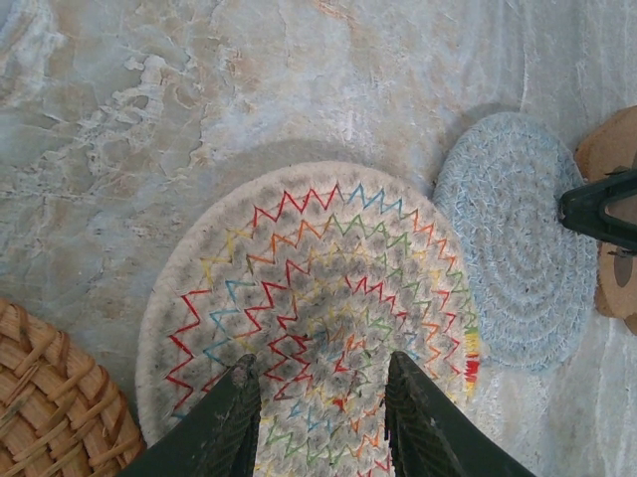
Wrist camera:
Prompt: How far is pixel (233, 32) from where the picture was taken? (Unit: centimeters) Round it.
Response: 11 centimeters.

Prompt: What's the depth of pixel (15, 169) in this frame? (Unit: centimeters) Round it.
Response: 8 centimeters.

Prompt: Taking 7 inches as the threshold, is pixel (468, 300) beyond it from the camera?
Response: No.

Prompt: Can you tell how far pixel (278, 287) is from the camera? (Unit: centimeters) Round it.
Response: 10 centimeters.

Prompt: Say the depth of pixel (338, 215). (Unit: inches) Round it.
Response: 4 inches.

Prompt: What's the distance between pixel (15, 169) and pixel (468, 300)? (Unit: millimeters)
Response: 129 millimeters.

